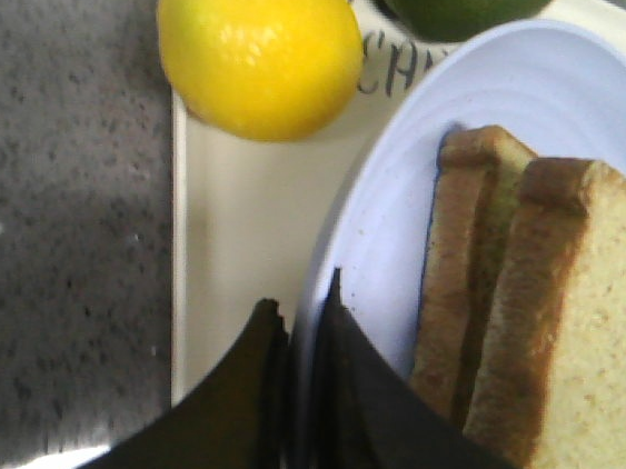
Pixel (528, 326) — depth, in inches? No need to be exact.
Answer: Pixel (528, 326) sits about 6 inches away.
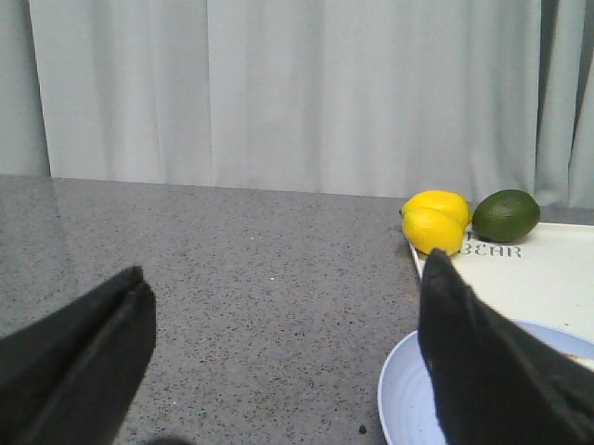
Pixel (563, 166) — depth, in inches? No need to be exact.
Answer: Pixel (563, 166) sits about 28 inches away.
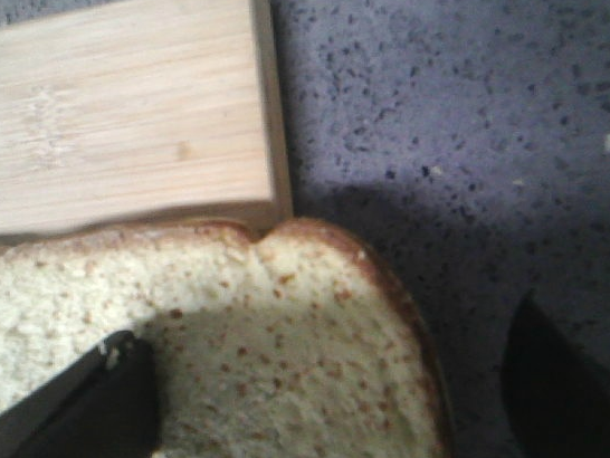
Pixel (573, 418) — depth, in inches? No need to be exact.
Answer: Pixel (573, 418) sits about 3 inches away.
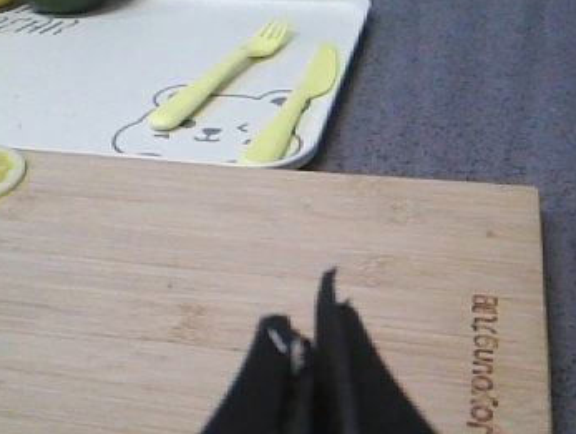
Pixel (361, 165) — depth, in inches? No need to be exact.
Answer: Pixel (361, 165) sits about 18 inches away.
